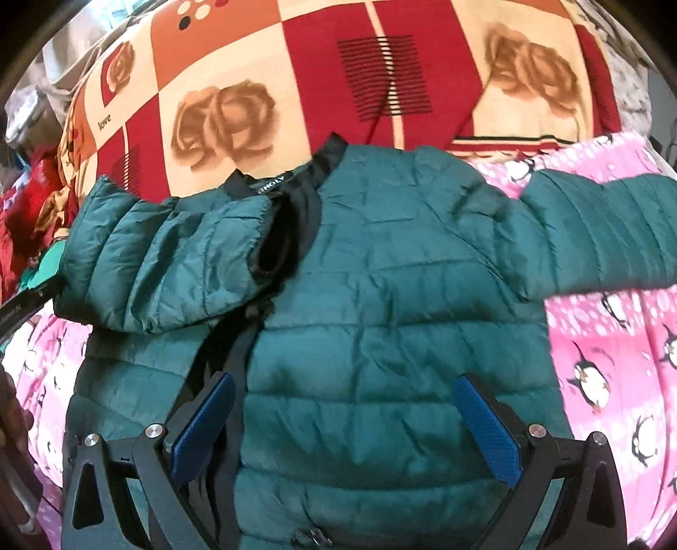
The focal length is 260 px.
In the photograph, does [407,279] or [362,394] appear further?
[407,279]

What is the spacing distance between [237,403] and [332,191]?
21.8 cm

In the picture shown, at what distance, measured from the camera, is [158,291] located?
0.568 ft

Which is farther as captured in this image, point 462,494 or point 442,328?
point 442,328

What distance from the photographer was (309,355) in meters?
0.154

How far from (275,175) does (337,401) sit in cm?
31.2

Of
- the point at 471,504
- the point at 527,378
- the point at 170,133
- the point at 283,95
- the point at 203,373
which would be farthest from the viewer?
the point at 170,133

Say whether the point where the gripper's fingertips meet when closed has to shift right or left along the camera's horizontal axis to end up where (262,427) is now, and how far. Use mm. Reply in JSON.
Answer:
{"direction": "left", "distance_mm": 46}

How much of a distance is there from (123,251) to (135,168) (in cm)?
34.5

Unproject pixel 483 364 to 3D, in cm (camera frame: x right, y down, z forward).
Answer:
(8.2, 3.7, 13.2)

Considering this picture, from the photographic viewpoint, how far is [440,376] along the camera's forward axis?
134 millimetres

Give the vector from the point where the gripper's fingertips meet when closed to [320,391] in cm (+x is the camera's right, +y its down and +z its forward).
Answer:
(-1.2, 1.5, 1.0)

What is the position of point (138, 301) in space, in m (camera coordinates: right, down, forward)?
(-0.166, 0.002, 0.167)

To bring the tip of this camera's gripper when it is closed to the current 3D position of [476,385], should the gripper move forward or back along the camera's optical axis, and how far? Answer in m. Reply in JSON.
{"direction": "back", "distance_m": 0.038}

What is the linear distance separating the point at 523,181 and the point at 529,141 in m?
0.082

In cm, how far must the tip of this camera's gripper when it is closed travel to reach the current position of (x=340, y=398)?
1.9

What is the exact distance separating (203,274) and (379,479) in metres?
0.175

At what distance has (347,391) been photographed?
13.7 cm

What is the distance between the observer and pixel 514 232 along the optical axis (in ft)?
0.492

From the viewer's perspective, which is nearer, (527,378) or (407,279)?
(527,378)

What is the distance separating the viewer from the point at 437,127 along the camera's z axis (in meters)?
0.270

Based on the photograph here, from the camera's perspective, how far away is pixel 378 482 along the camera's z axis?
0.343 ft

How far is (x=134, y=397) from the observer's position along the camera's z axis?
14.9 centimetres

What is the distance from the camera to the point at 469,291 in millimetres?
161

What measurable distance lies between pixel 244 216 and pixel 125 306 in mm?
129

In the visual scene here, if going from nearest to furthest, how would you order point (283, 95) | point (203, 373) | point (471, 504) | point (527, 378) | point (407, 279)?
1. point (471, 504)
2. point (527, 378)
3. point (203, 373)
4. point (407, 279)
5. point (283, 95)

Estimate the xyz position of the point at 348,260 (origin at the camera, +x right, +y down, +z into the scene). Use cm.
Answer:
(0.6, -3.0, 20.0)
